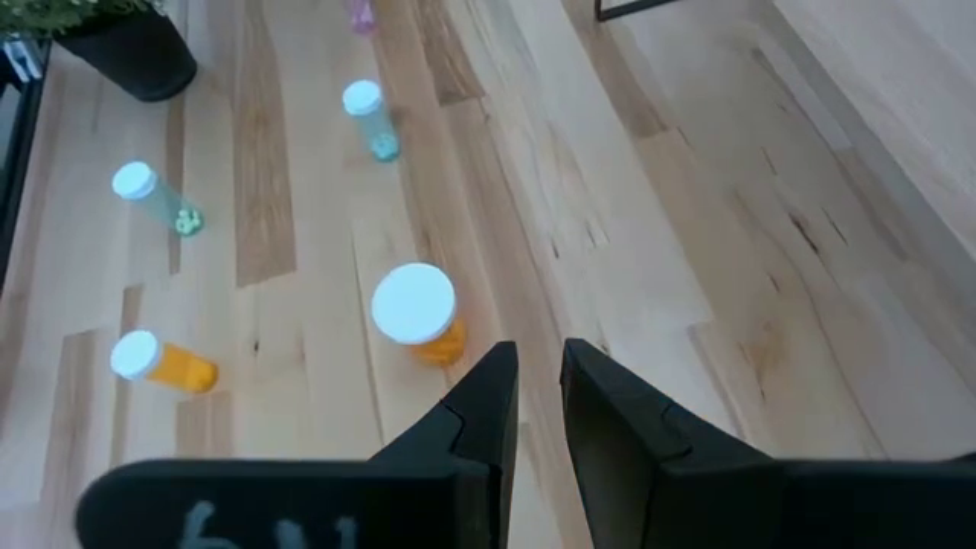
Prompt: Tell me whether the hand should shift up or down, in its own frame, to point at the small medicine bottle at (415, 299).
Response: down

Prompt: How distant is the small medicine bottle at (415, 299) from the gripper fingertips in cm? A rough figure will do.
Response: 16

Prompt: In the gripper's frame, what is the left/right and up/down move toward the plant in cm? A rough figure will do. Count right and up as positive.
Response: -31, 10

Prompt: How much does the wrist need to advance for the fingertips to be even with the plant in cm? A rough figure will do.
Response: 27

